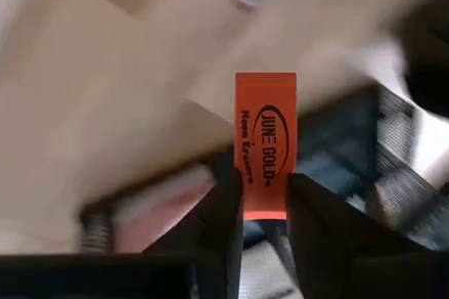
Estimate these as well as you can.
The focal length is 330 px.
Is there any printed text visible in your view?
Yes, there is.
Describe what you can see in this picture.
Two dark gripper fingers hold an orange eraser with black lettering above a blurry background with a beige surface and a dark container holding various items.
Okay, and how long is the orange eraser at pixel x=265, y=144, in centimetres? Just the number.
4.3
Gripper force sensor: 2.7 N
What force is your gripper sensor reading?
The gripper force sensor reads 2.7 N.
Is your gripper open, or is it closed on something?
It is closed on something.
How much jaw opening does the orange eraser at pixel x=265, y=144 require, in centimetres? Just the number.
1.8
